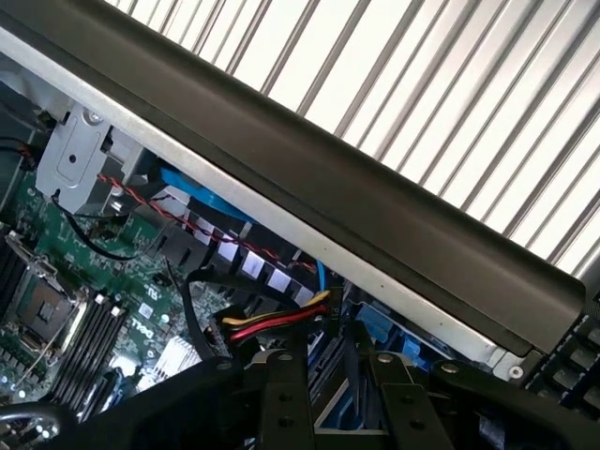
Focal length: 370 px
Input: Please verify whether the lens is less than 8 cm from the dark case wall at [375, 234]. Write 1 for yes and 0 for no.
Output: 0
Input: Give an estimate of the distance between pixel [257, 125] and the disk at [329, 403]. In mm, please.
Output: Approx. 139 mm
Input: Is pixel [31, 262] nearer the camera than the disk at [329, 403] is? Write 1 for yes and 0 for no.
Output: 0
